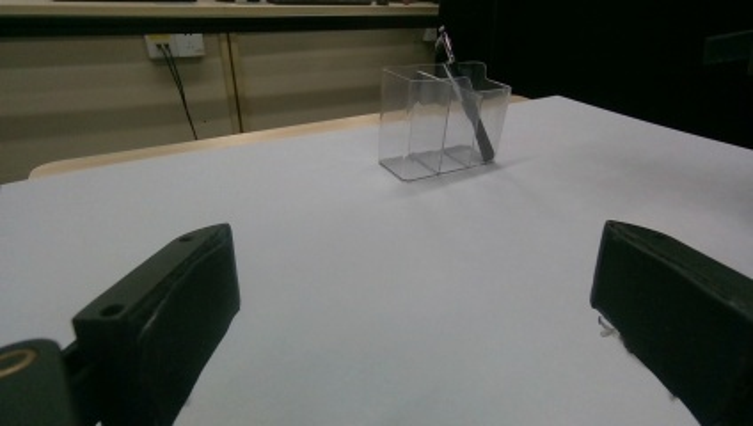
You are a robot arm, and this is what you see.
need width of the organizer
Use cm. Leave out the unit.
13.1
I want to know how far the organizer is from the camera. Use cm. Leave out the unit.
35.9
